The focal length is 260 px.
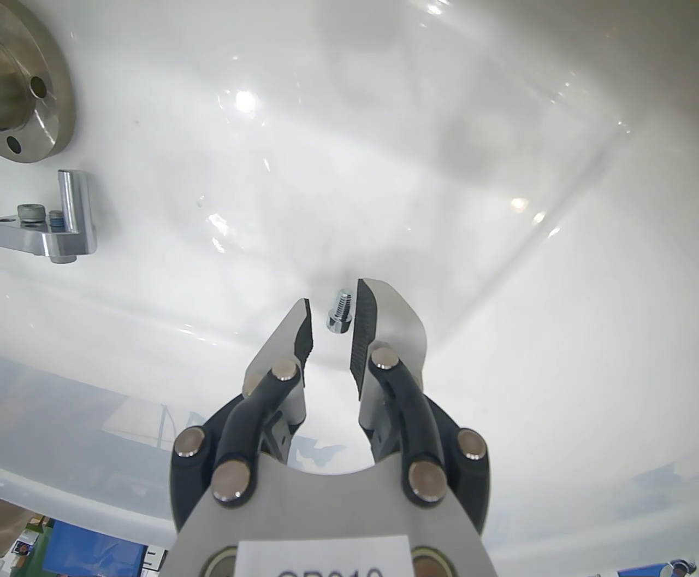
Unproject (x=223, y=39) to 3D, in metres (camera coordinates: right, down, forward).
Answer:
(-0.041, -0.085, 0.085)

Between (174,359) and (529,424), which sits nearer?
(174,359)

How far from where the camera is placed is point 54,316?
167 millimetres

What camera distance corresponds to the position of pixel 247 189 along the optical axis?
0.115 m

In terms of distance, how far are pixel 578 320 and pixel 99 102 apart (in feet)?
0.853

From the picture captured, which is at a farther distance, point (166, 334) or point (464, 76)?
point (166, 334)

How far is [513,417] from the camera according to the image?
8.34 inches

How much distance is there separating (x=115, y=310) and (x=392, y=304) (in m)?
0.171

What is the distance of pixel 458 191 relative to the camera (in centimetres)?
11.8

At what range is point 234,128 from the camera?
4.02 inches

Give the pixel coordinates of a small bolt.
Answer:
(339, 315)

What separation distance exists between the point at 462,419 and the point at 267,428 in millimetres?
202

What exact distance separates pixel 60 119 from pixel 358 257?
0.425ft

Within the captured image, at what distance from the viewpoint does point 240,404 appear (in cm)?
7.5

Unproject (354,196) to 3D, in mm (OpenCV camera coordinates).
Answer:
(5, -39, 118)

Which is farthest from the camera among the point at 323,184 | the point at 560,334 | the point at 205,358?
the point at 205,358

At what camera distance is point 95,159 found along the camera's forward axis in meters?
0.105

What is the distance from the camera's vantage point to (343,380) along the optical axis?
0.192 meters
